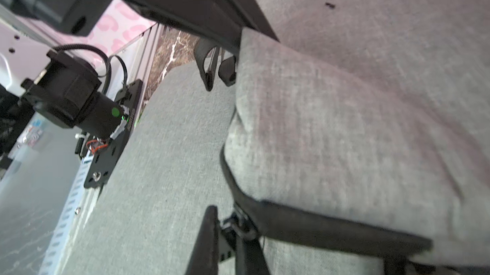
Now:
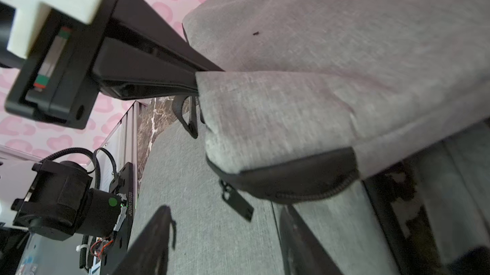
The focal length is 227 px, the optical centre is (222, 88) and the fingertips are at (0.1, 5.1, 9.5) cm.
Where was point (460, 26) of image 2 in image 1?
out of view
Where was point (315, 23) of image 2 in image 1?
[416, 30]
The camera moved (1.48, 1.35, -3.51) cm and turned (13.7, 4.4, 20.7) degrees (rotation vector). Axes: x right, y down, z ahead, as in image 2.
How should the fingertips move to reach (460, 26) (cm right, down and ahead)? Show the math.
Match in image 1: out of view, so can't triangulate
Depth by eye ≈ 10.7 cm
Right of the camera = (x − centre x) × depth / focal length = (460 − 222) × 10.7 / 227 = 11.2 cm
Down from the camera = (y − centre y) × depth / focal length = (26 − 88) × 10.7 / 227 = -2.9 cm
Offset = (right, down, depth) − fingertips = (11.2, -2.9, 10.7) − (0.1, 5.1, 9.5) = (11.1, -8.0, 1.2) cm
Between the fingers? no
